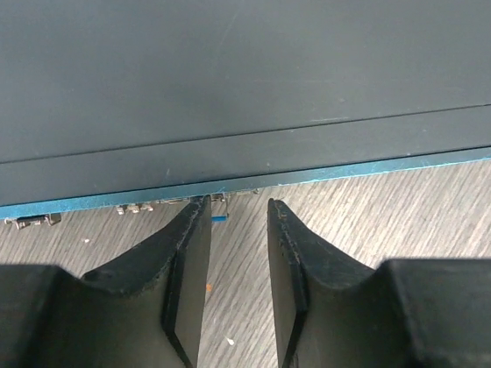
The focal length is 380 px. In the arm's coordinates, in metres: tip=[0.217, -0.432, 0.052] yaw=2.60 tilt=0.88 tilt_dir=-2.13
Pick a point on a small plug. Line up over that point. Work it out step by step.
Small plug: pixel (220, 204)
Where the gripper would land: (236, 197)
Error right in the picture ≈ -0.008 m
Error up in the picture ≈ -0.002 m
Picture right, in the arm's axes = (cos(yaw), sin(yaw)) = (cos(2.60), sin(2.60)) = (-0.857, 0.516)
Picture up, in the arm's axes = (-sin(yaw), cos(yaw)) = (-0.516, -0.857)
Move = error right × picture right + error up × picture up = -0.008 × (-0.857, 0.516) + (-0.002) × (-0.516, -0.857) = (0.008, -0.002) m
Goal = tip + move = (0.217, -0.432) + (0.008, -0.002) = (0.225, -0.434) m
Distance to move = √(0.008² + (-0.002)²) = 0.008 m
Lined up before the move (within 0.02 m)? 0.008 < 0.02, so yes
